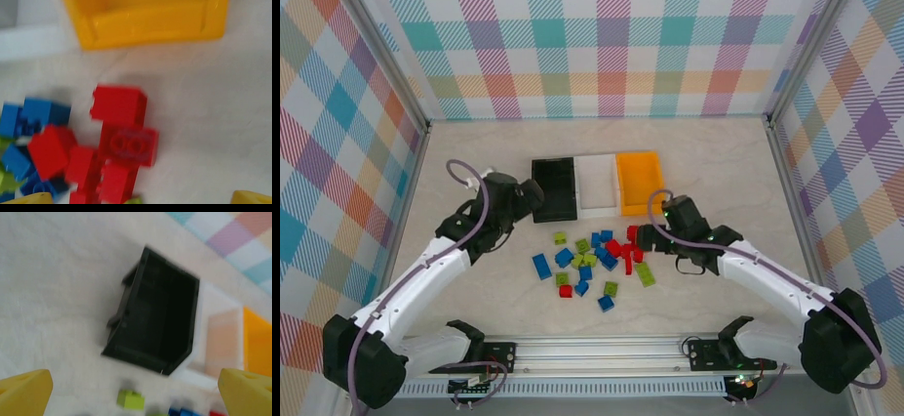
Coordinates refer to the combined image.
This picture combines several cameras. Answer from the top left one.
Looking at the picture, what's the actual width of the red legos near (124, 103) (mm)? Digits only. 30
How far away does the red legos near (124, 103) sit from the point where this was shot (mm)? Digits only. 167
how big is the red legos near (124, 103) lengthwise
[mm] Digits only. 46
